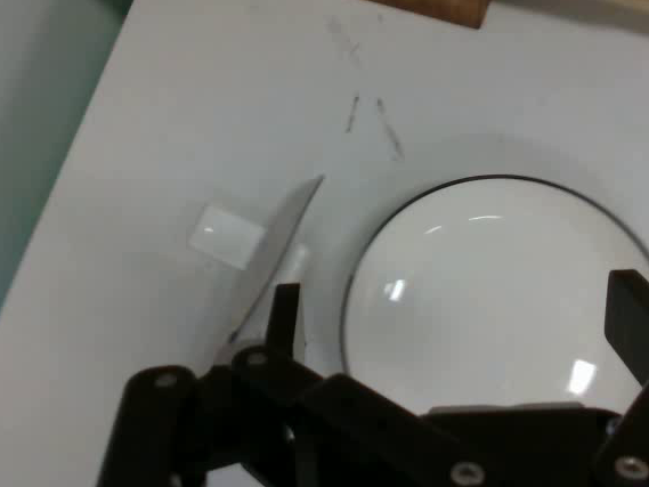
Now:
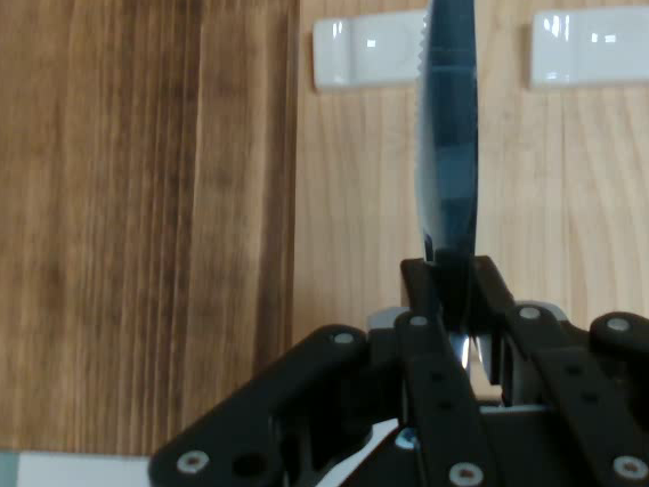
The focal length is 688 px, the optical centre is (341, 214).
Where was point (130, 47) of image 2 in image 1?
out of view
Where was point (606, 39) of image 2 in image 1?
out of view
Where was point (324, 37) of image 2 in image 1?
out of view
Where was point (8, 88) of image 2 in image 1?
out of view
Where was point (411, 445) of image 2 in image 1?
on the gripper
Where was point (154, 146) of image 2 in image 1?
out of view
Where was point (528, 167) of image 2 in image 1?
out of view
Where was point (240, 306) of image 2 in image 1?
out of view
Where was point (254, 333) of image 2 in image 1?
out of view
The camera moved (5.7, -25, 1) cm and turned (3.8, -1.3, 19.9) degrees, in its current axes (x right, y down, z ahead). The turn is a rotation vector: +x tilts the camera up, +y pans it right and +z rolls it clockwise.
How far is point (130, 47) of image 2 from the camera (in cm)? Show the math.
Match in image 1: out of view, so can't triangulate
Depth ≈ 37.0 cm
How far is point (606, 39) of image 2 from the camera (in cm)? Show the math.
Match in image 1: out of view, so can't triangulate
Depth ≈ 40.8 cm
